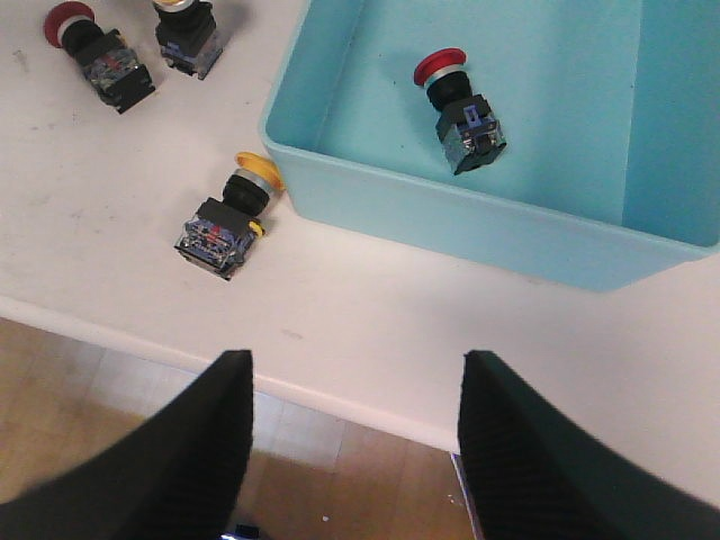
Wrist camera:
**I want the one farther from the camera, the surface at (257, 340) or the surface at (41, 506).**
The surface at (257, 340)

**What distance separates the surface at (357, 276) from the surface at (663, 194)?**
Approx. 19.7 cm

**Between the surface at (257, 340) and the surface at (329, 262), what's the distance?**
Approx. 7.0 cm

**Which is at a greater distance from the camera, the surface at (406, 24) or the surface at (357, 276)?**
The surface at (406, 24)

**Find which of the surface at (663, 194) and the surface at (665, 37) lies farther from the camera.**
The surface at (665, 37)

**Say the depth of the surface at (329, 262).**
Approx. 37.6 cm

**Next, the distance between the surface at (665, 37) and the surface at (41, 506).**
Approx. 45.1 cm

